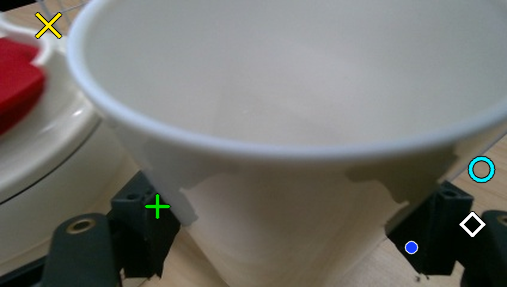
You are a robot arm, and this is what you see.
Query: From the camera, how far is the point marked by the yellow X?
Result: The depth is 40.2 centimeters.
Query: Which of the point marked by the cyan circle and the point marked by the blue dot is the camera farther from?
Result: The point marked by the cyan circle, I'd say.
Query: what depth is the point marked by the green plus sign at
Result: 7.2 centimeters, roughly.
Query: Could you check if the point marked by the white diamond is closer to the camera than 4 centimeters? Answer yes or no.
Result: no
